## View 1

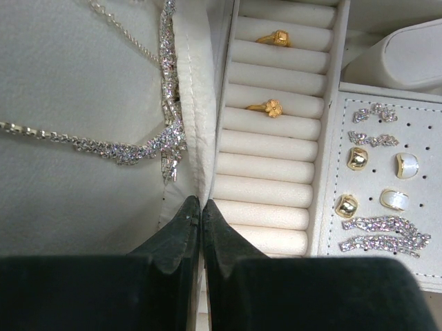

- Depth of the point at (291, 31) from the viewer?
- 25cm
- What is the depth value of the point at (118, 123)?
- 12cm
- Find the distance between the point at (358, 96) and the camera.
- 25cm
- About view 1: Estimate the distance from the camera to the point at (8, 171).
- 8cm
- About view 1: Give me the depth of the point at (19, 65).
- 8cm
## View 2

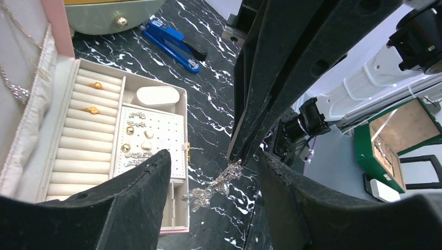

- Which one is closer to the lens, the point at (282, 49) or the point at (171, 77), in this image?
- the point at (282, 49)
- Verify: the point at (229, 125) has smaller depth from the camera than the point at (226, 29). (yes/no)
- no
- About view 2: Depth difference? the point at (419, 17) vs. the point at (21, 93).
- 12cm
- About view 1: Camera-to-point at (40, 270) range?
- 3cm
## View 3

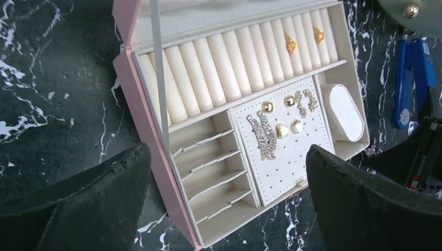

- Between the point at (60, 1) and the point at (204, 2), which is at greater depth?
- the point at (60, 1)
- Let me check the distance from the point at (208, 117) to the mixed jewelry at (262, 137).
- 5cm
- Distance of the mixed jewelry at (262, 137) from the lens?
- 26cm
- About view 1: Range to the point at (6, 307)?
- 3cm
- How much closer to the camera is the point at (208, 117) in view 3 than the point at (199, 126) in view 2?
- 24cm
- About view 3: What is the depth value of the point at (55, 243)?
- 7cm
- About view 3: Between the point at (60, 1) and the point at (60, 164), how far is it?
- 14cm
